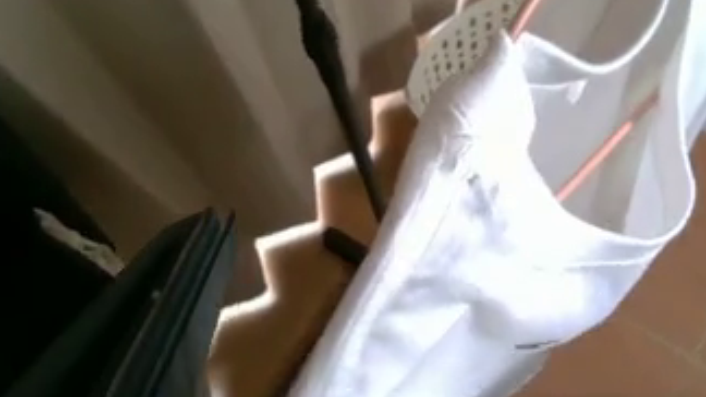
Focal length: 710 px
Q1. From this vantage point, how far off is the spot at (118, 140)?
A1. Depth: 89.5 centimeters.

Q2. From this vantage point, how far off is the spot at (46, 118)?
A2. Depth: 78.0 centimeters.

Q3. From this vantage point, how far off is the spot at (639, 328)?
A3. Depth: 125.0 centimeters.

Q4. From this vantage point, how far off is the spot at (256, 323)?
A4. Depth: 139.8 centimeters.

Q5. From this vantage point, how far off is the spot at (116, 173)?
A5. Depth: 91.3 centimeters.

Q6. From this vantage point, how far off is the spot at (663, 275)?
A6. Depth: 127.7 centimeters.

